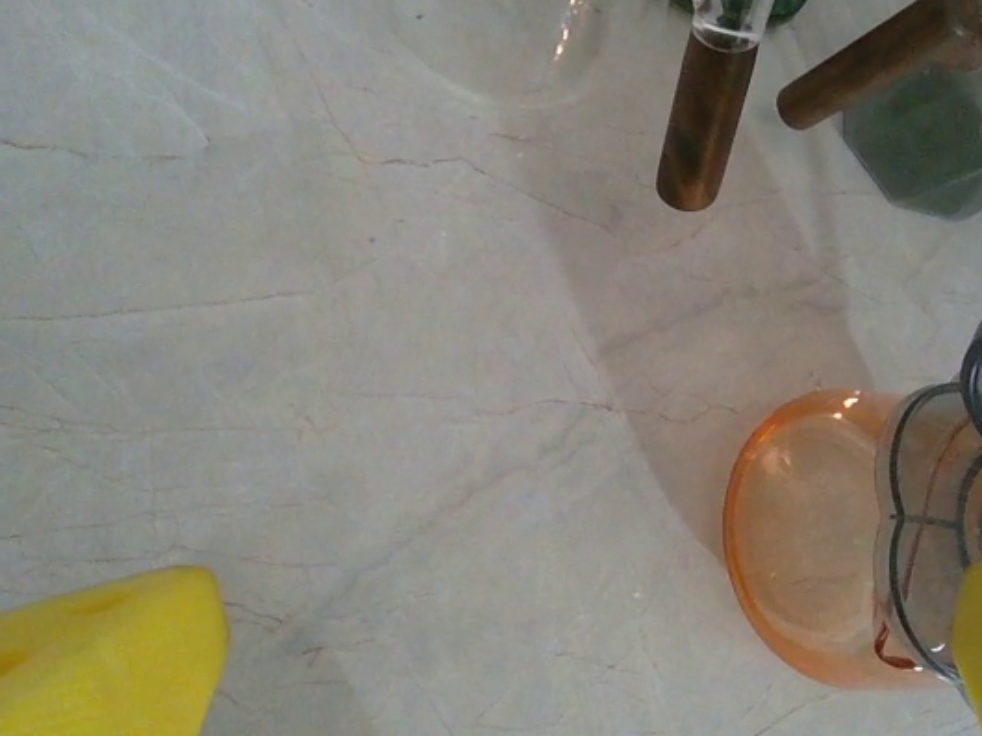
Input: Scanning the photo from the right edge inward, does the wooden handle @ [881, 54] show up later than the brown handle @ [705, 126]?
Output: No.
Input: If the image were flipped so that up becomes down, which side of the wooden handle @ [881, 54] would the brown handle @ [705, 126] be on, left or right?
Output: Left.
